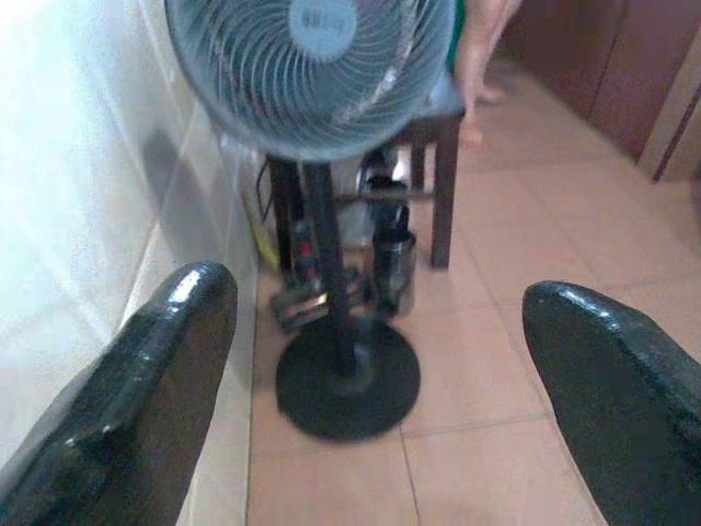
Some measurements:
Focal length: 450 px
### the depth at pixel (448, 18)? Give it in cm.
38.8 cm

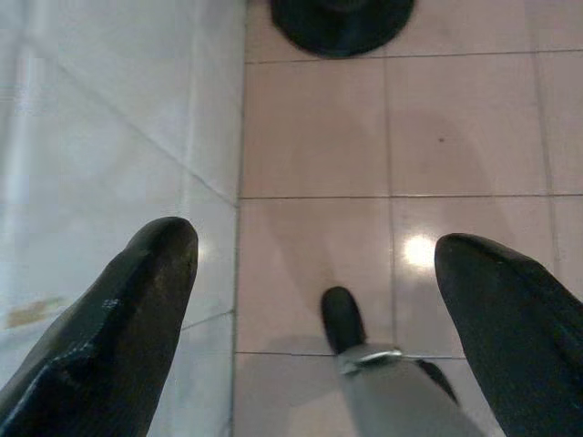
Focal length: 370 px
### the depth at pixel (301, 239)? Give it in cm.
68.5 cm

